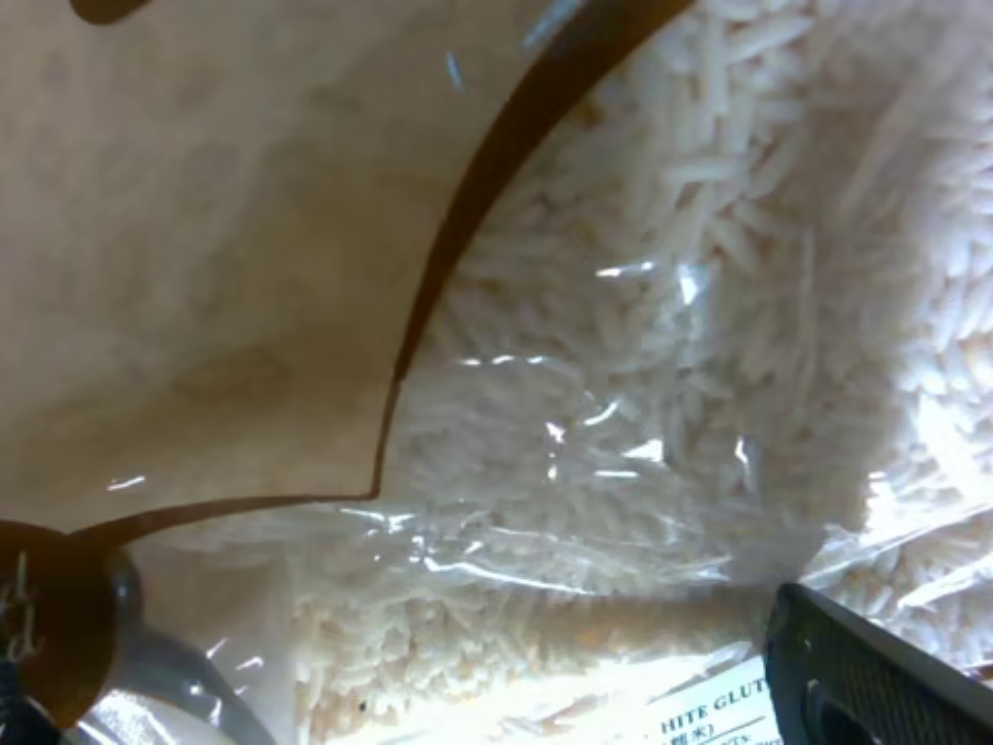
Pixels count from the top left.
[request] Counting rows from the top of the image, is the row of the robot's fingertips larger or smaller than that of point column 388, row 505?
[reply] The row number is larger for the robot's fingertips.
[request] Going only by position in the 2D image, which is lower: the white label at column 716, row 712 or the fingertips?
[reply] In the 2D image, the white label at column 716, row 712 appears lower than the fingertips.
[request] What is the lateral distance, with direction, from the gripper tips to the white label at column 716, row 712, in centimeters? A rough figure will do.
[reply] 4 centimeters right to line up with the white label at column 716, row 712.
